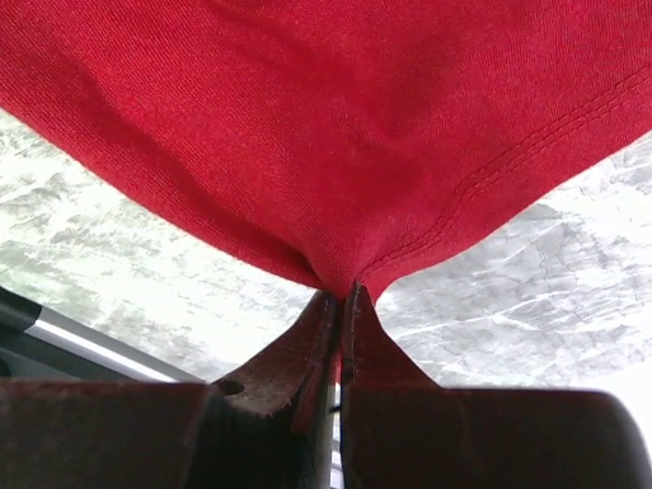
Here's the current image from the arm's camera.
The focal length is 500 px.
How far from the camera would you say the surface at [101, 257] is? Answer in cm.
~17.7 centimetres

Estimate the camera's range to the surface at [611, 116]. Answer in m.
~0.141 metres

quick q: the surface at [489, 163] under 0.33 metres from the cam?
yes

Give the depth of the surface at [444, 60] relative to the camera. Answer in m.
~0.129 metres

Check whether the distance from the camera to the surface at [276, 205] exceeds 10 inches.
no

